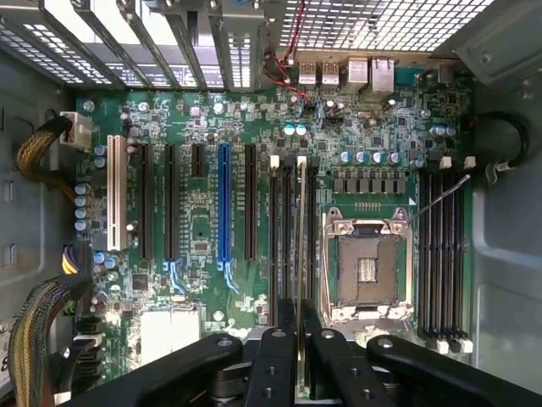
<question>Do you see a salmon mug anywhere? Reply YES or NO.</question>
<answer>NO</answer>
<question>Locate an empty socket with one point. Answer "N/A" if you can't see it.</question>
<answer>367,267</answer>
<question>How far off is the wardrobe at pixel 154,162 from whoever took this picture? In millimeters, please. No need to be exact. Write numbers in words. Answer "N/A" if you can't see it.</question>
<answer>N/A</answer>
